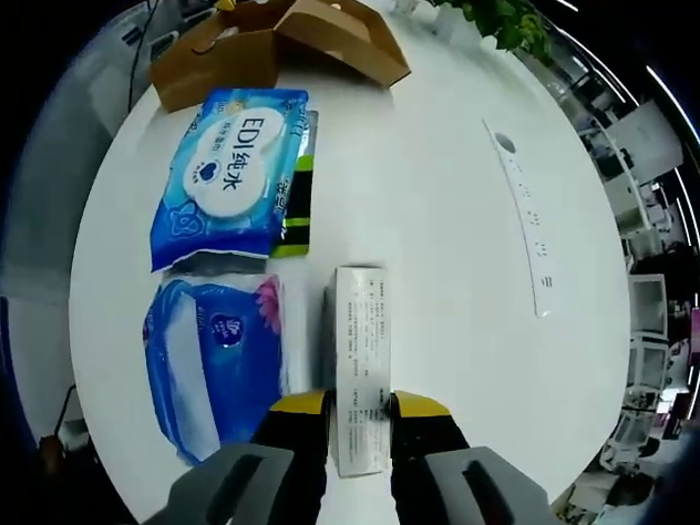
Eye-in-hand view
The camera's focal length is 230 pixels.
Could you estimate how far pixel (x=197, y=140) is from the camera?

approx. 15.2 cm

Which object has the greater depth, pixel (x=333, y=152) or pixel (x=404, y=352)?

pixel (x=333, y=152)

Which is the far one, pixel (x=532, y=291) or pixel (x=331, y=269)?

pixel (x=532, y=291)

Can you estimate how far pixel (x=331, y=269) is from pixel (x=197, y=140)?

approx. 16.7 cm

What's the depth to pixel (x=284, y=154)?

approx. 15.6 cm

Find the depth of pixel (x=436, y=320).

approx. 18.1 cm

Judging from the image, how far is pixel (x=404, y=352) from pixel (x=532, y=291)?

approx. 17.5 cm

